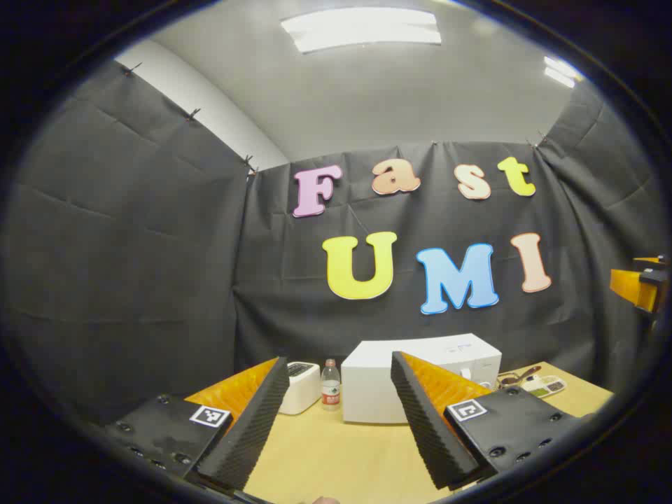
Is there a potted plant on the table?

No, there isn't one.

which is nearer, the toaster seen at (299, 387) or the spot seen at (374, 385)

the spot seen at (374, 385)

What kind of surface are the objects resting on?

They are resting on a light wood-coloured tabletop.

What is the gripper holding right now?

It doesn't appear to be holding anything; its jaws are open.

